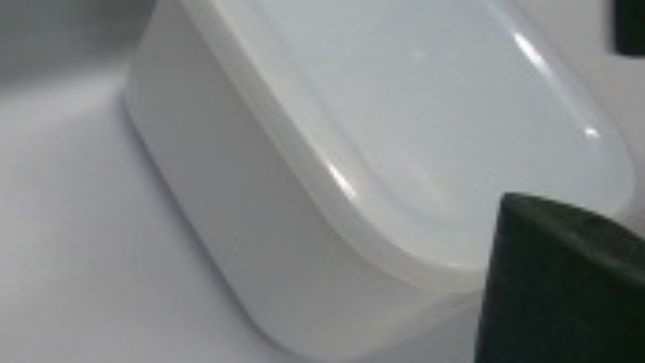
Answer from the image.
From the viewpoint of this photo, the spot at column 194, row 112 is 222 mm away.
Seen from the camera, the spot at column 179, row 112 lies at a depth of 228 mm.
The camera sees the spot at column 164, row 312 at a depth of 215 mm.
